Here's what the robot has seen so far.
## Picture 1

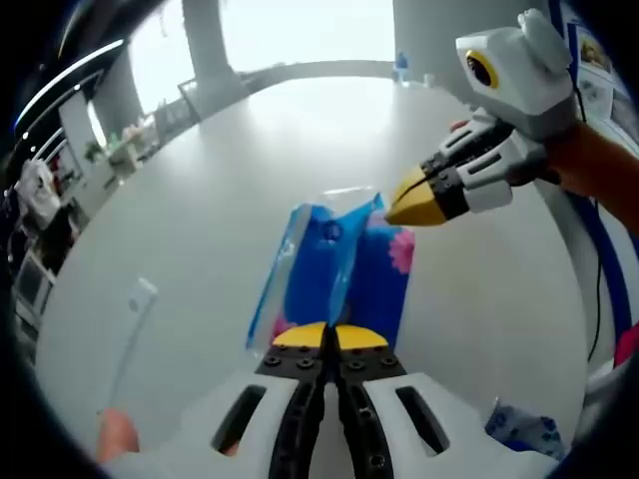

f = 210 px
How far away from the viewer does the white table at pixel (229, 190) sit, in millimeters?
313
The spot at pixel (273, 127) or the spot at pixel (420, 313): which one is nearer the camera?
spot at pixel (420, 313)
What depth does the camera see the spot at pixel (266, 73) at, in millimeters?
1628
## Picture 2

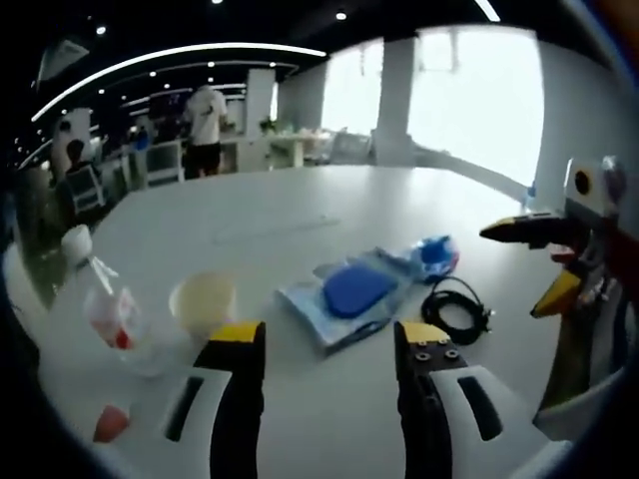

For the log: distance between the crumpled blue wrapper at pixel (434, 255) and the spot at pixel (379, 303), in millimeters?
180
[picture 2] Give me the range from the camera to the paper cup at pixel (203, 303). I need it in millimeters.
179
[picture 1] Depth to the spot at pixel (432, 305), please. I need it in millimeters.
166
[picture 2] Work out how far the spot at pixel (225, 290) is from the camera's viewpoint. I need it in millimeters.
189
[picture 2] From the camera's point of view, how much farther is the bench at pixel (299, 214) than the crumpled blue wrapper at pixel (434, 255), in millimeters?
153
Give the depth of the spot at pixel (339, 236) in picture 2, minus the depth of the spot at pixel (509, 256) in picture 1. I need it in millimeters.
266
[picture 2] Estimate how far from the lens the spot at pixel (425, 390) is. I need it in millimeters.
49
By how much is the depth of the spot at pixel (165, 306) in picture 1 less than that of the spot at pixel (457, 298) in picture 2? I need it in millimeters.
113
